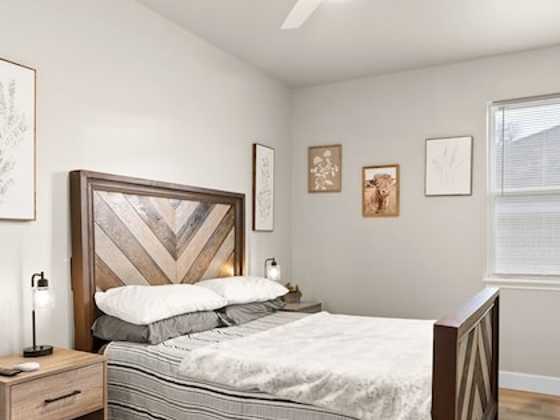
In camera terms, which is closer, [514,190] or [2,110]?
[2,110]

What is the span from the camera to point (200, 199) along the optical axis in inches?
144

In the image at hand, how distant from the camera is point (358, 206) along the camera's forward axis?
14.5ft

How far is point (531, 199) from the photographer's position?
141 inches

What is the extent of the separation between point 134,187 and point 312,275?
215 centimetres

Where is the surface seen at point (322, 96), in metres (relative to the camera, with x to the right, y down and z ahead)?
(0.43, -1.13, 4.69)

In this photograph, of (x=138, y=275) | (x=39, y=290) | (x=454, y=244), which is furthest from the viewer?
(x=454, y=244)

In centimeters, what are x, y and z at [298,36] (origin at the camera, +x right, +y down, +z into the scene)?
(15, -132, 361)

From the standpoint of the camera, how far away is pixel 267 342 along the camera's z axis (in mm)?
2580

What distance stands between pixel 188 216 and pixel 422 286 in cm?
209

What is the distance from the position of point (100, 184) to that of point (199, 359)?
1.24 m

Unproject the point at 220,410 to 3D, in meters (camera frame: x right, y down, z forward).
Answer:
(-0.27, 0.93, 2.16)

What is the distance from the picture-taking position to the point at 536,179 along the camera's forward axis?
11.7 ft

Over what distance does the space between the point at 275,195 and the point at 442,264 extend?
67.3 inches

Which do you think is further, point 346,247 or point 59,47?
point 346,247

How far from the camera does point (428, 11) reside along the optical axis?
3.06 m

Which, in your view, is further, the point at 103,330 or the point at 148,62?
the point at 148,62

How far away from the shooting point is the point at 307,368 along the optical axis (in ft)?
6.60

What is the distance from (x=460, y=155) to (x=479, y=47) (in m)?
0.87

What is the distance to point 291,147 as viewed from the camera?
4845mm

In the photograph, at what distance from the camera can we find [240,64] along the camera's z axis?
415 centimetres

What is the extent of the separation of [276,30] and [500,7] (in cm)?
156

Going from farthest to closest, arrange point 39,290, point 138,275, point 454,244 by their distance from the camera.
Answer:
point 454,244, point 138,275, point 39,290
